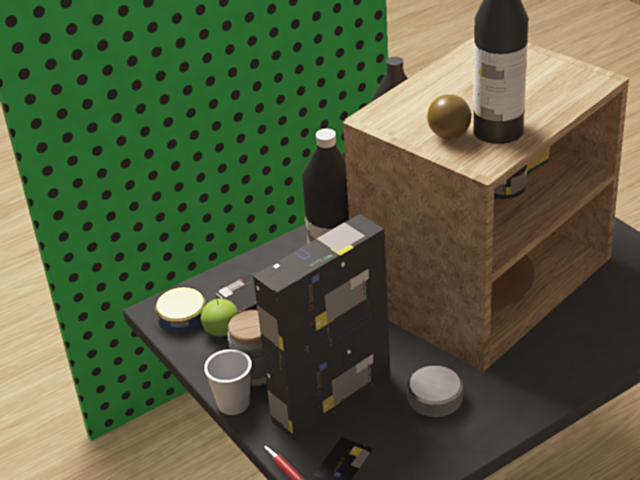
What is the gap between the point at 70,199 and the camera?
2.381m

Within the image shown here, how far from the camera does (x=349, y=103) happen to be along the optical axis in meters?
2.693

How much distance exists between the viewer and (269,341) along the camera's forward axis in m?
1.763

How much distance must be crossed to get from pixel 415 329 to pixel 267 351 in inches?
12.98

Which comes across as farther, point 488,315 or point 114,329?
point 114,329

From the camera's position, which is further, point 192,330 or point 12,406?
point 12,406

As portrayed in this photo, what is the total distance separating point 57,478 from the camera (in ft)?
8.692

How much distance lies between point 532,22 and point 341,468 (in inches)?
104.62

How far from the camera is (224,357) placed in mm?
1906

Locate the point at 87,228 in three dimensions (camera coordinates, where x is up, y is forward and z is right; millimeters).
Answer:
(23, 2439, -463)

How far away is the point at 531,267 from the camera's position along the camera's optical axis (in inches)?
82.45

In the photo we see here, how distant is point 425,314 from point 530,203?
246mm

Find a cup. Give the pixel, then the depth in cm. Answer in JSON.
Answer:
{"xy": [230, 380], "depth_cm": 184.9}

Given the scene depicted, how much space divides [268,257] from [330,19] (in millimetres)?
604

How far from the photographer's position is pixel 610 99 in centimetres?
191.0

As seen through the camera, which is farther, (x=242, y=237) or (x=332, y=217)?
(x=242, y=237)

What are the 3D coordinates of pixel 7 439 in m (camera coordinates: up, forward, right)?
(-0.448, 2.751, -0.702)

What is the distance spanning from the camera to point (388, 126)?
6.111 feet

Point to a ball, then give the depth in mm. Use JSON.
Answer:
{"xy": [449, 116], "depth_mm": 1778}
